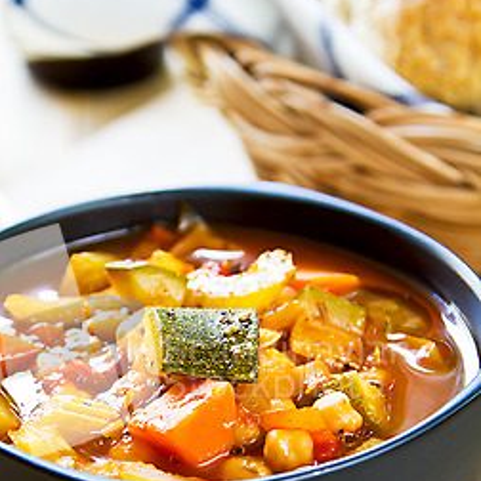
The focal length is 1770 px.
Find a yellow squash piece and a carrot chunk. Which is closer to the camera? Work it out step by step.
Yellow squash piece: at (60, 308), depth ≈ 45.7 cm
Carrot chunk: at (189, 422), depth ≈ 40.6 cm
Comparison: 40.6 < 45.7
Answer: carrot chunk
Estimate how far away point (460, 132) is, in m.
0.544
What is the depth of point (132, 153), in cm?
71.0
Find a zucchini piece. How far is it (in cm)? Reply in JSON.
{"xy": [197, 344], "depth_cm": 42.0}
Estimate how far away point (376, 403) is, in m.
0.424
